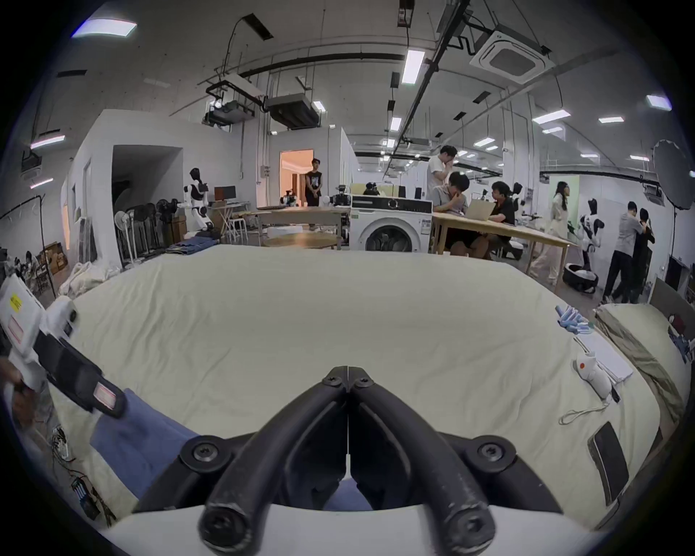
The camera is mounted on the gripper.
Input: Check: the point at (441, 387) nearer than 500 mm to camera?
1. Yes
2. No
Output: 1. Yes
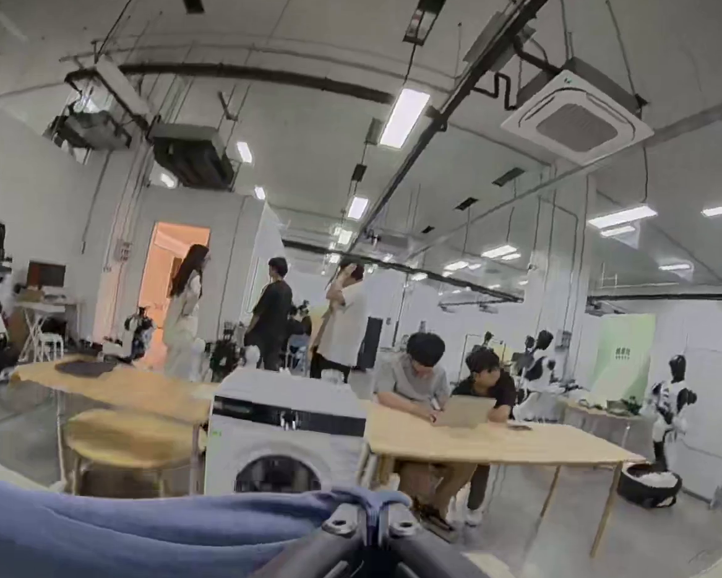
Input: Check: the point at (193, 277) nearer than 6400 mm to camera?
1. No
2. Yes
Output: 2. Yes
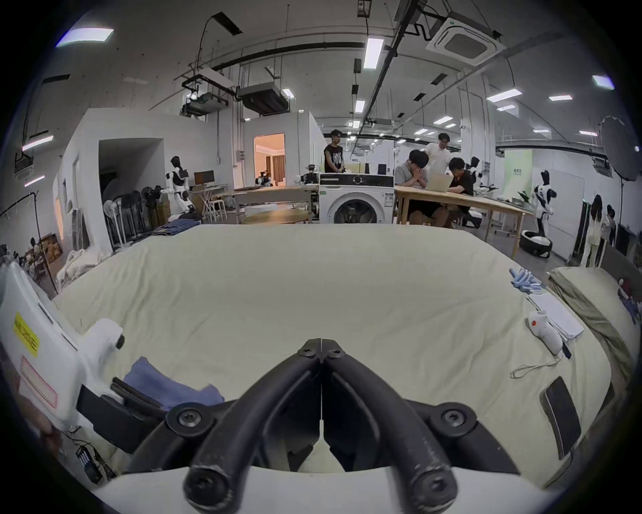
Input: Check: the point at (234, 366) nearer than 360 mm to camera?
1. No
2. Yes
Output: 2. Yes
